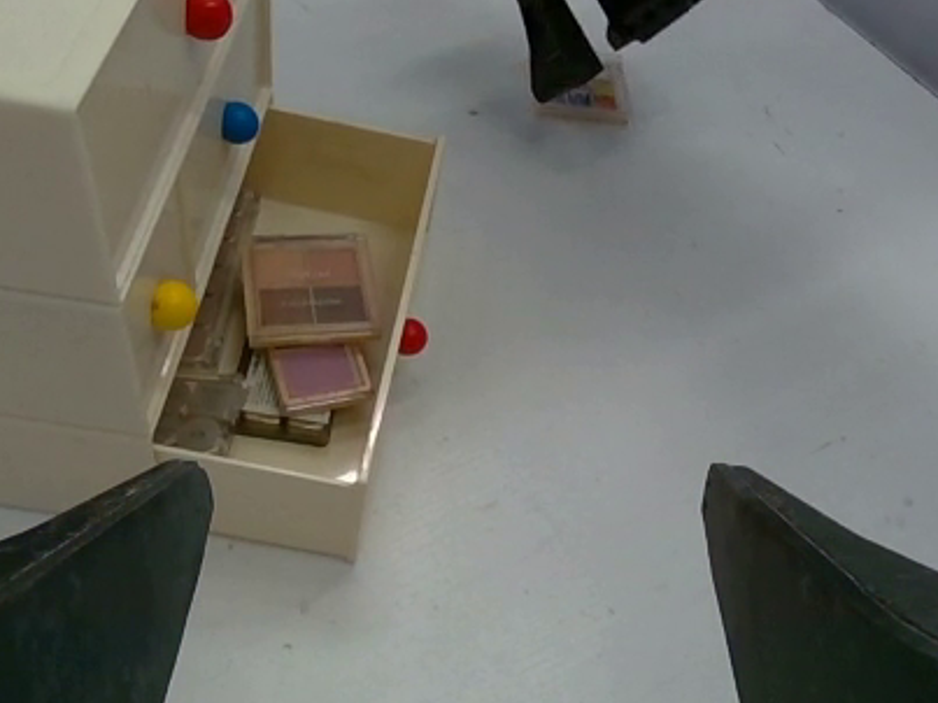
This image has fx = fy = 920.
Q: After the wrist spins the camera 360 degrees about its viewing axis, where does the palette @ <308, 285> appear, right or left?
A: left
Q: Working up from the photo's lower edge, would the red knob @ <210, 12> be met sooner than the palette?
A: no
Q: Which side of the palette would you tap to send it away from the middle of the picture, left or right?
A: right
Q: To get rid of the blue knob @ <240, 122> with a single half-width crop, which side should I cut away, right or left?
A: left
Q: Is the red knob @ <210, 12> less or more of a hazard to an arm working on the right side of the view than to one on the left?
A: less
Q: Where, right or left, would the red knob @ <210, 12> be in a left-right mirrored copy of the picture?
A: right
